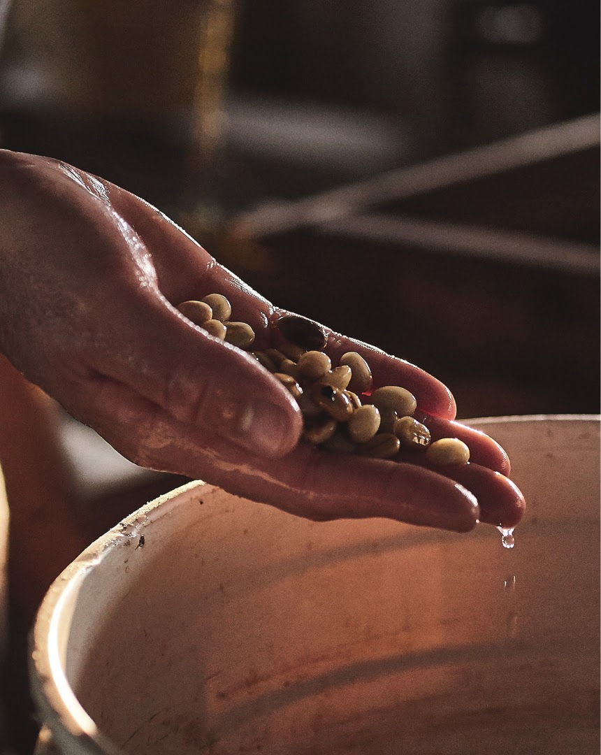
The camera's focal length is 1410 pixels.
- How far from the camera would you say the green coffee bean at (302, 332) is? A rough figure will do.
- 41 centimeters
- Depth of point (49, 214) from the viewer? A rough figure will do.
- 38 centimeters
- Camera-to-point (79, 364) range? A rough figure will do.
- 37 centimeters
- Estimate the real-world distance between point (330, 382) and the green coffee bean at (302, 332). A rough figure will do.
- 3 centimeters
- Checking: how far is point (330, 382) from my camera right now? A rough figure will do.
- 39 centimeters
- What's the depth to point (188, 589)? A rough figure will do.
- 39 centimeters
